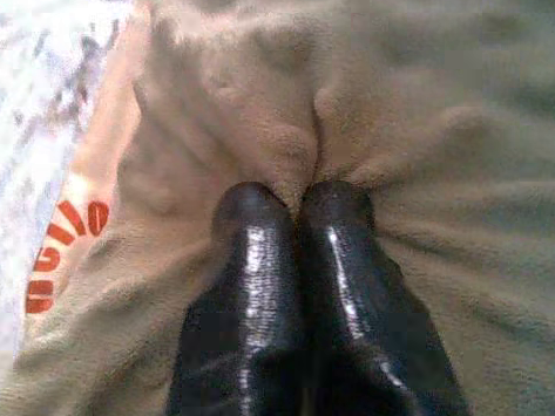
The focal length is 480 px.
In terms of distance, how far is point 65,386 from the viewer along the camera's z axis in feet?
0.290

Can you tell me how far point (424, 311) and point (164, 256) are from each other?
57 millimetres

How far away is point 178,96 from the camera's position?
0.108 meters

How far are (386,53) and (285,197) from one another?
39 mm

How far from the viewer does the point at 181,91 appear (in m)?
0.108

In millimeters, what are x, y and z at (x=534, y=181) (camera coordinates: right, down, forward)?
(49, -5, 92)

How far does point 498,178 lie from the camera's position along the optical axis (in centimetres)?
9.4

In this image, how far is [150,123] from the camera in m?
0.115

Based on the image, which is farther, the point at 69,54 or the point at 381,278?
the point at 69,54

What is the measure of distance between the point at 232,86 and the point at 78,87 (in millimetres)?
773

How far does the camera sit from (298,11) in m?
0.104

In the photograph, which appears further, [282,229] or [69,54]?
[69,54]

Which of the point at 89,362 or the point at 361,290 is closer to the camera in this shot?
the point at 361,290

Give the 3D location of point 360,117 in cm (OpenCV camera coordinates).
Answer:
(1.7, -1.8, 9.8)

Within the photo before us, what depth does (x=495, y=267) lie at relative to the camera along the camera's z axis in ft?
0.287

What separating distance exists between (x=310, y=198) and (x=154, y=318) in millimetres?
39

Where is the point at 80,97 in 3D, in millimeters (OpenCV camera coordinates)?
(-321, -179, 765)

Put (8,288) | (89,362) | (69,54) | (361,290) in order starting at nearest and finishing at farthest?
(361,290)
(89,362)
(8,288)
(69,54)

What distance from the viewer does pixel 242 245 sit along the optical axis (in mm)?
72

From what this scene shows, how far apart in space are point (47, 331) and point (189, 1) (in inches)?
3.40

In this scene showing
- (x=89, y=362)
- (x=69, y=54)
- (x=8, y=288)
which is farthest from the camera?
(x=69, y=54)

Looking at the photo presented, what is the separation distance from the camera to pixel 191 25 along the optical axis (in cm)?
11.3
